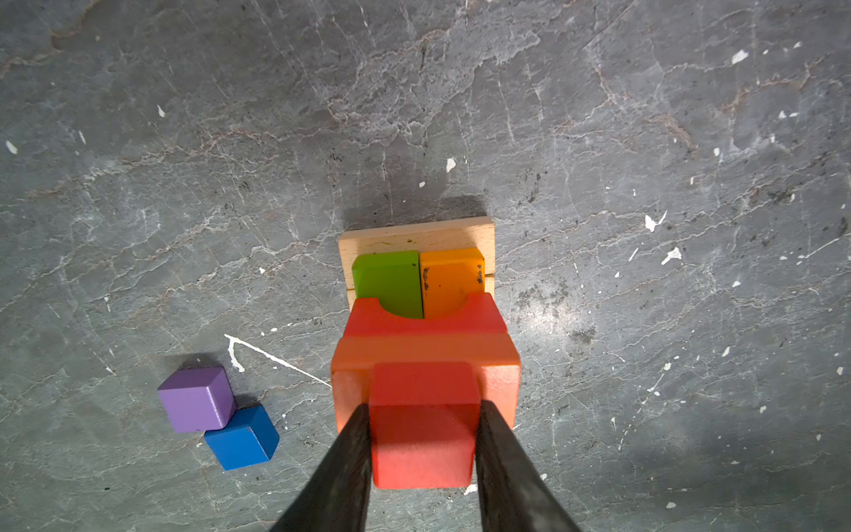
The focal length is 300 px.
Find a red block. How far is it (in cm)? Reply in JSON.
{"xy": [423, 397], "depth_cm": 8.0}
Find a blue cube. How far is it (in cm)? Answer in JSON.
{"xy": [243, 444], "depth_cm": 17.8}
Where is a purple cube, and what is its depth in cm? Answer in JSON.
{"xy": [196, 396], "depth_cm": 16.6}
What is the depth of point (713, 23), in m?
0.13
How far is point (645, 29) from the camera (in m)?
0.13
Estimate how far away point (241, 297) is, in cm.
16.5
